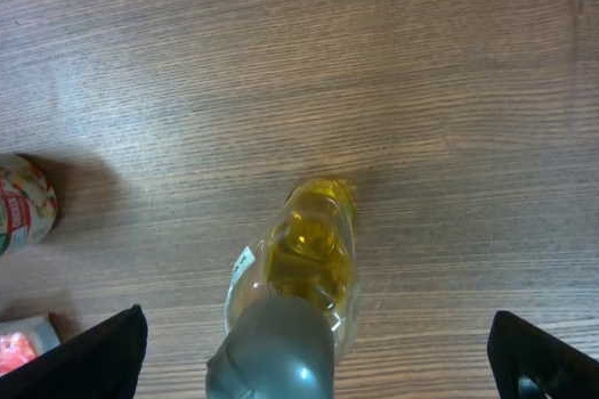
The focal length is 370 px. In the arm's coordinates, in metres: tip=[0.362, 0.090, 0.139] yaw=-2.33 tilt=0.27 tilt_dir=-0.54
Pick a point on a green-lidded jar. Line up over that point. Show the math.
Green-lidded jar: at (5, 192)
Going straight down, the gripper lands at: (331, 208)
Gap right in the image ≈ -0.192 m
Gap up in the image ≈ 0.014 m
Image right, in the arm's axes = (cos(yaw), sin(yaw)) = (cos(-2.33), sin(-2.33)) = (-0.688, -0.725)
Image up, in the arm's axes = (-sin(yaw), cos(yaw)) = (0.725, -0.688)
Move = gap right × image right + gap up × image up = -0.192 × (-0.688, -0.725) + 0.014 × (0.725, -0.688) = (0.142, 0.130) m
Goal = tip + move = (0.362, 0.090) + (0.142, 0.130) = (0.504, 0.220) m
Distance to move = √(0.142² + 0.130²) = 0.193 m
Lined up already (within 0.02 m)? 0.193 ≥ 0.02, so no
